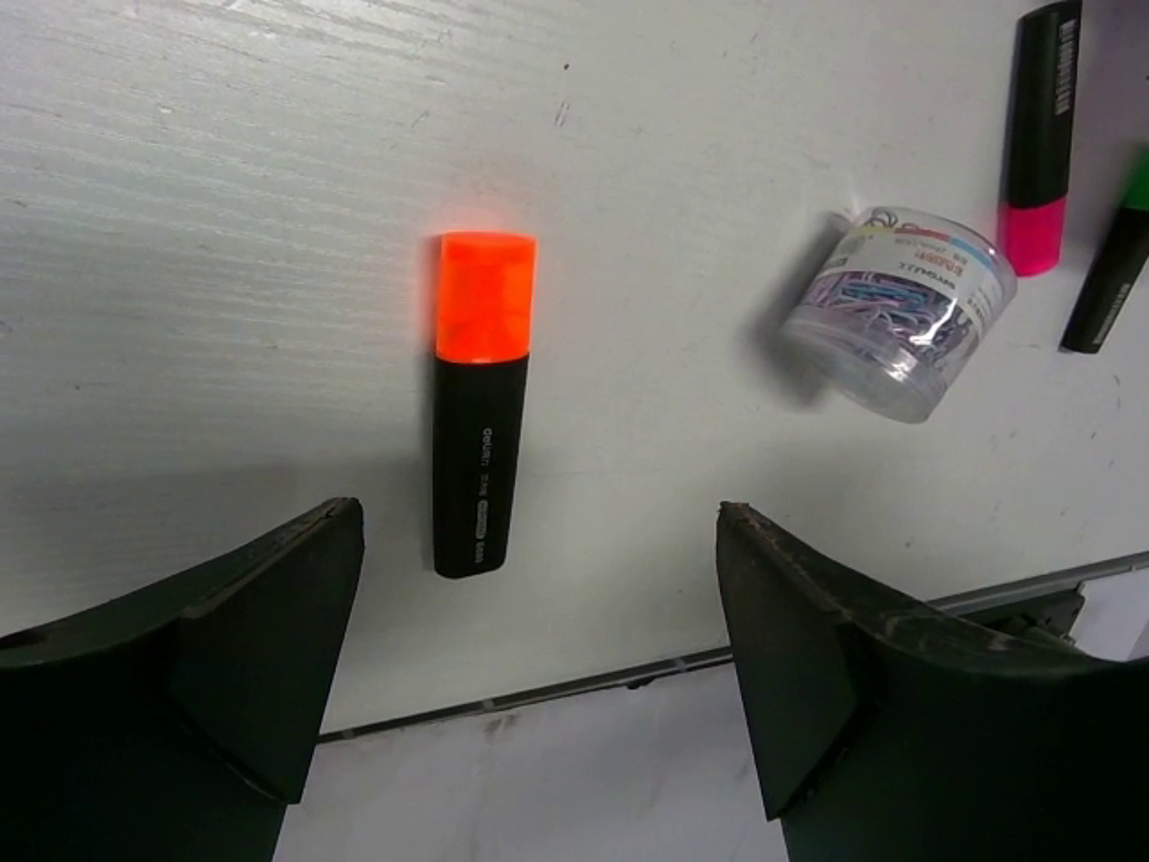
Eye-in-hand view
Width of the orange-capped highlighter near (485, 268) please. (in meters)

0.025

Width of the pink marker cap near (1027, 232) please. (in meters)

0.025

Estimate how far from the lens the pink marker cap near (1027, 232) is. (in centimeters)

30.0

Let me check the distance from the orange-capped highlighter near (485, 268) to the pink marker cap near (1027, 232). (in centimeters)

25.4

